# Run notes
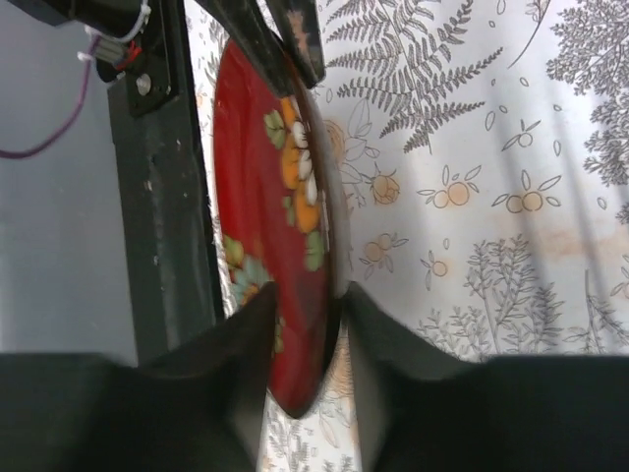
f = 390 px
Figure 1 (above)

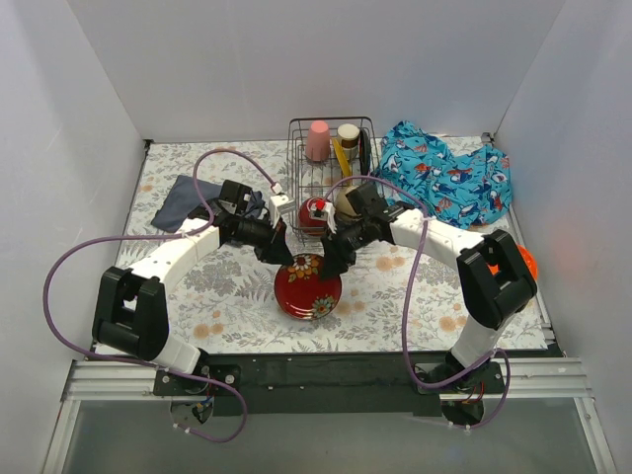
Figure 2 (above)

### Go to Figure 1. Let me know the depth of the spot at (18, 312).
21.8 inches

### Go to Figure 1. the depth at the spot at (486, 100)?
8.1 inches

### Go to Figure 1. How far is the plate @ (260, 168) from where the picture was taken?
6.7 inches

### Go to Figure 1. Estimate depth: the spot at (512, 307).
7.8 inches

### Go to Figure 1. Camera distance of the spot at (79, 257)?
17.8 inches

